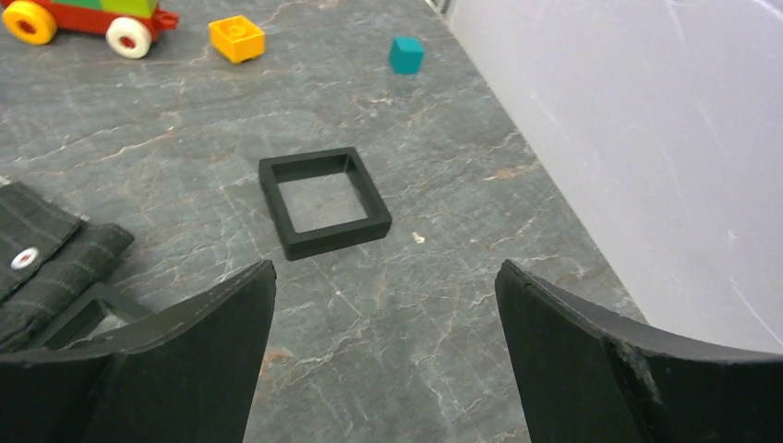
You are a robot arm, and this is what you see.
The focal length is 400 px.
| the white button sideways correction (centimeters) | 17.6 to the left |
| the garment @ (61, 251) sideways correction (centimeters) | 15.9 to the left |
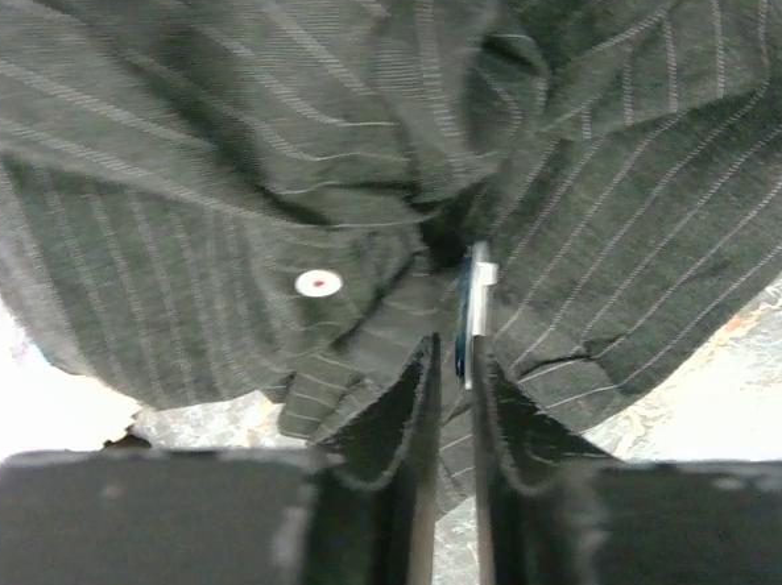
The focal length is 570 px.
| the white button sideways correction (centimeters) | 3.9 to the left |
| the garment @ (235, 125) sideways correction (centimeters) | 4.0 to the left |
